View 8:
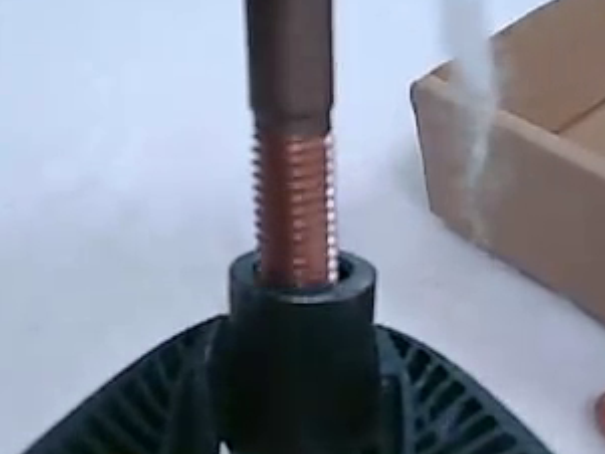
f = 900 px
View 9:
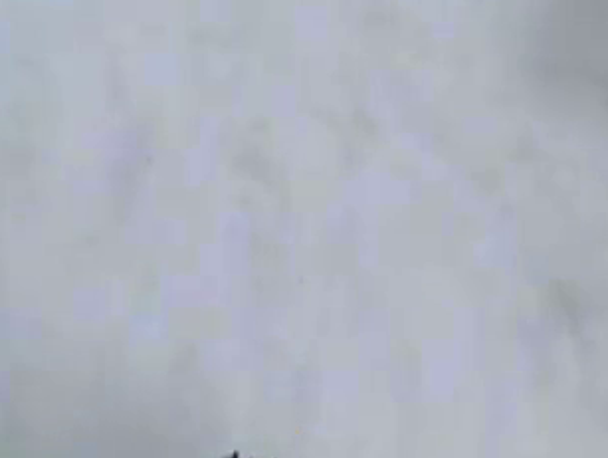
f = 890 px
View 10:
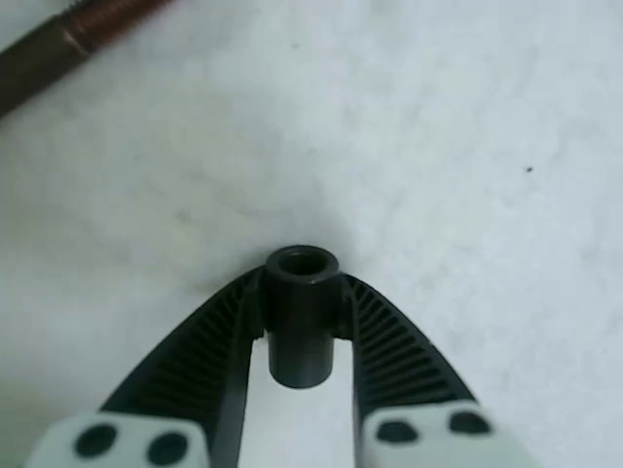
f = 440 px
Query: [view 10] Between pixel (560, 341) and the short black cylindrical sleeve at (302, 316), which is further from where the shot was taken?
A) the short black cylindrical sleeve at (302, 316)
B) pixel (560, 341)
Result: B
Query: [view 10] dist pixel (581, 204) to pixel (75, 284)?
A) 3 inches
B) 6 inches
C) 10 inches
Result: B
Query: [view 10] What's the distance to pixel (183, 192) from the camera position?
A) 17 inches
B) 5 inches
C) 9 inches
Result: B
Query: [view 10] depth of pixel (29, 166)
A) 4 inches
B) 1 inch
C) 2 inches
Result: A
